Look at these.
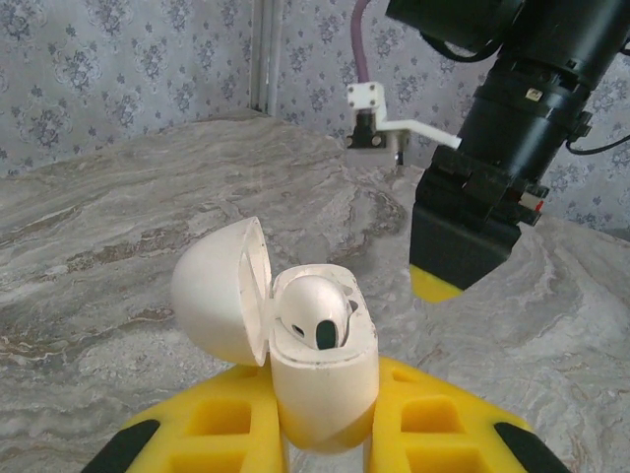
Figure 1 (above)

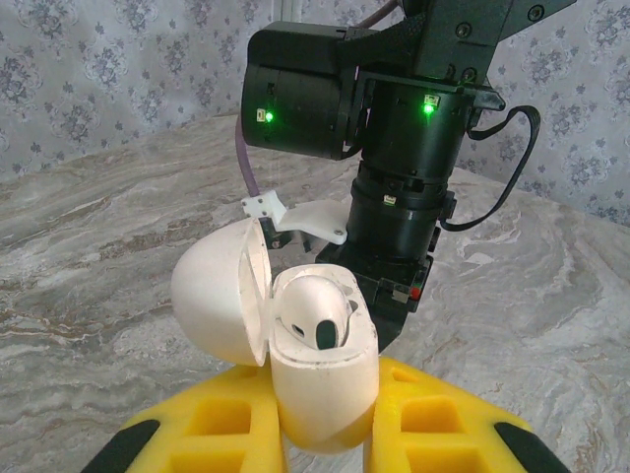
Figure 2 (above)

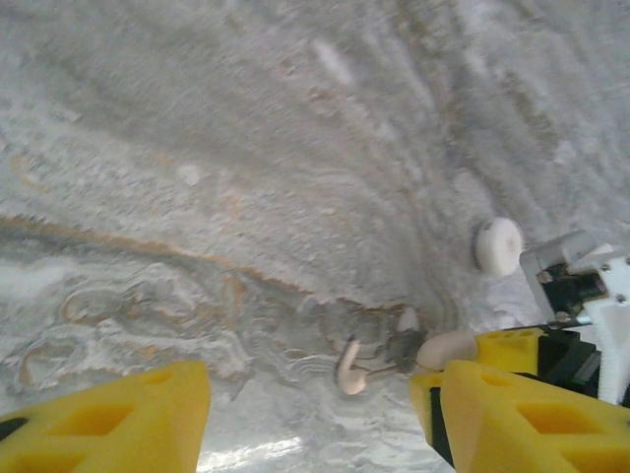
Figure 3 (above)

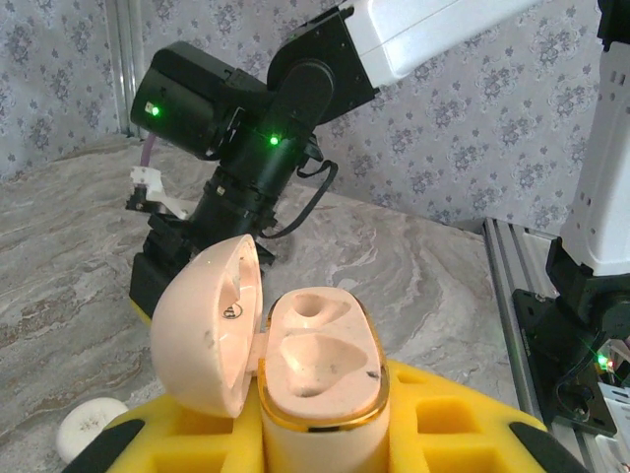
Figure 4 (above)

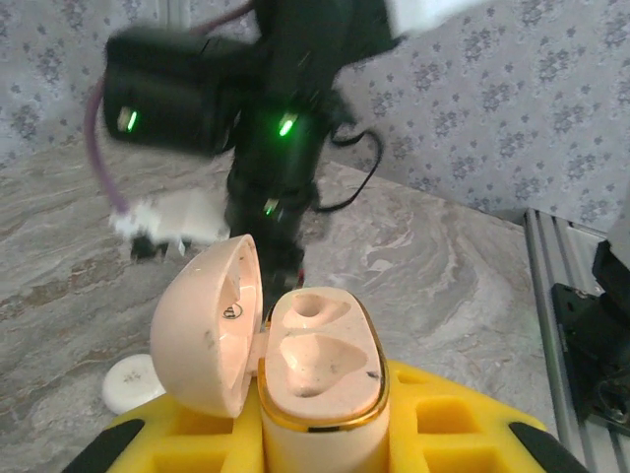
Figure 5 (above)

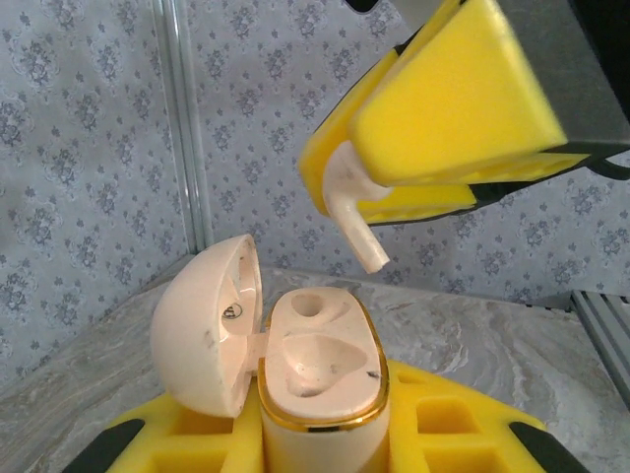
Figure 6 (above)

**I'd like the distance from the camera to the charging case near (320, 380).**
About 6.6 cm.

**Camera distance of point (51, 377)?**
About 47.7 cm.

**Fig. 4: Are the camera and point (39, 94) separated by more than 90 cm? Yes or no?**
No.

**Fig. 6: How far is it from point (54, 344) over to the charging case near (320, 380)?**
About 61.5 cm.

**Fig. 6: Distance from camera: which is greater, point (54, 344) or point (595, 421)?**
Point (54, 344).

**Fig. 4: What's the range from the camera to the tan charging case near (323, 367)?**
About 7.0 cm.

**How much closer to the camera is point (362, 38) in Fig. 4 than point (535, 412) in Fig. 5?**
12.2 cm.

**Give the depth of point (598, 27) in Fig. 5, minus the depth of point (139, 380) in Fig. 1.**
26.5 cm.

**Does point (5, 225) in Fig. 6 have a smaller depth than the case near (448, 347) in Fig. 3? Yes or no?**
No.

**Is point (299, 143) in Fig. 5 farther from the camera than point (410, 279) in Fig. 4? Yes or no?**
No.

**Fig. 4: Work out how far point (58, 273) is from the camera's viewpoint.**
About 42.3 cm.

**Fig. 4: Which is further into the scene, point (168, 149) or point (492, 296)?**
Point (168, 149).

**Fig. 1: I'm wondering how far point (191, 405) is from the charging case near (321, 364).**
About 2.4 cm.

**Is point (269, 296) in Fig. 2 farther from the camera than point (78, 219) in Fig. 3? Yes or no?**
No.

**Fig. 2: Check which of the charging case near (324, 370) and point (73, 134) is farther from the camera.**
Point (73, 134).

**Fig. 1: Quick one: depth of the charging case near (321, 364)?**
About 6.3 cm.

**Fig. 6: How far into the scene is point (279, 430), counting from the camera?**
About 5.6 cm.

